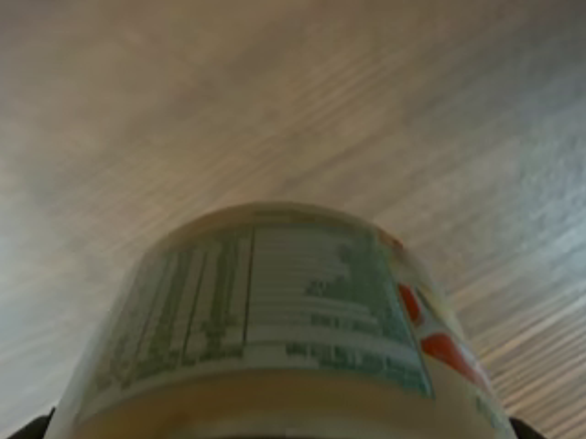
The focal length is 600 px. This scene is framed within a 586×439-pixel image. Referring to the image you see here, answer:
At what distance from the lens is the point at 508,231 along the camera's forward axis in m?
0.25

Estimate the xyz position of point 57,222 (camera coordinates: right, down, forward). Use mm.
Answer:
(-89, 1, 223)

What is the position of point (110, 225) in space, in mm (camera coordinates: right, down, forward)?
(-70, 2, 226)

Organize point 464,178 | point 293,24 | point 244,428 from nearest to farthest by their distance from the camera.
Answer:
point 244,428
point 293,24
point 464,178

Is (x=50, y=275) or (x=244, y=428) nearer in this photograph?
(x=244, y=428)

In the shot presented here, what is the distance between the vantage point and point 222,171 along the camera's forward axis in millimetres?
224

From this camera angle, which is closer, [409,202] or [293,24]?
[293,24]

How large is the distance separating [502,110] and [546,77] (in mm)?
20

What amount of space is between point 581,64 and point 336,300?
0.631ft

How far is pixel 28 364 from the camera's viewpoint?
242mm

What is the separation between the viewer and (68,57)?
20.4 centimetres

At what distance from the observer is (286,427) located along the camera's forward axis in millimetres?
61

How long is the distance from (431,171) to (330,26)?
6.8cm

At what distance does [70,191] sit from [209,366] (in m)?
0.17

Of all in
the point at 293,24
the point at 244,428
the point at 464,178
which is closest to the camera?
the point at 244,428

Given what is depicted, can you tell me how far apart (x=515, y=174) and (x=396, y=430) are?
0.20 meters

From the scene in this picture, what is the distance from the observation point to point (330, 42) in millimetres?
214

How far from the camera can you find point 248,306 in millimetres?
78

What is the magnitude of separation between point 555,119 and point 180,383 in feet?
0.69

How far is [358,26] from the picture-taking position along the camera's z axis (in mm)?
213

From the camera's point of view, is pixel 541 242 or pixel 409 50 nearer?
pixel 409 50

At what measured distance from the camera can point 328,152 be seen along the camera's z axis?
0.23 meters

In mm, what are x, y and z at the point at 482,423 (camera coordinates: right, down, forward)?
(23, 25, 73)
